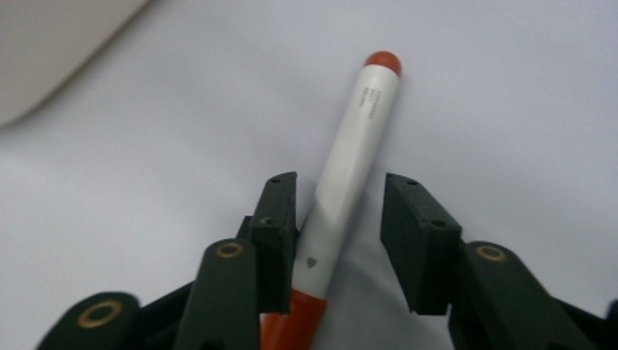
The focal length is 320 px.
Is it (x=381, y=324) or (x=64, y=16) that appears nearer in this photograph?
(x=381, y=324)

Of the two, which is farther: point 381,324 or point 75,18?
point 75,18

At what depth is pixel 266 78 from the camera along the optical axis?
12.6 cm

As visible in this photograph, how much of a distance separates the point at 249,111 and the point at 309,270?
0.207 feet

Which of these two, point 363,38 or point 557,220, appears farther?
point 363,38

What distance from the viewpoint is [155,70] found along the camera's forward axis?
128mm

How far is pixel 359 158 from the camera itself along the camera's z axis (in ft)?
0.358

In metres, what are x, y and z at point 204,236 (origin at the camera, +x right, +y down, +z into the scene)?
(-0.036, 0.021, 0.110)

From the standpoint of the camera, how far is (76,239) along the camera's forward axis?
0.363ft

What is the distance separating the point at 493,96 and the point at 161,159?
0.422 feet

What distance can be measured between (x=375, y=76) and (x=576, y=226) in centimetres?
8.7

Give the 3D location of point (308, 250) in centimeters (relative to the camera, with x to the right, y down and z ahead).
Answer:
(0.0, 2.4, 10.3)

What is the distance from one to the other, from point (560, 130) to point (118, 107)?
169mm

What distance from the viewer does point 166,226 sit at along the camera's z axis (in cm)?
11.1

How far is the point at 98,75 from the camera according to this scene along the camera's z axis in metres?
0.128

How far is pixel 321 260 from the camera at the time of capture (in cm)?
10.2

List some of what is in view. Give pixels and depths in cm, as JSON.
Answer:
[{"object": "red-capped white marker", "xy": [357, 137], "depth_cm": 11.1}, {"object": "bin", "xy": [50, 50], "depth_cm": 12.1}]

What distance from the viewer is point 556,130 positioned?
0.117 m
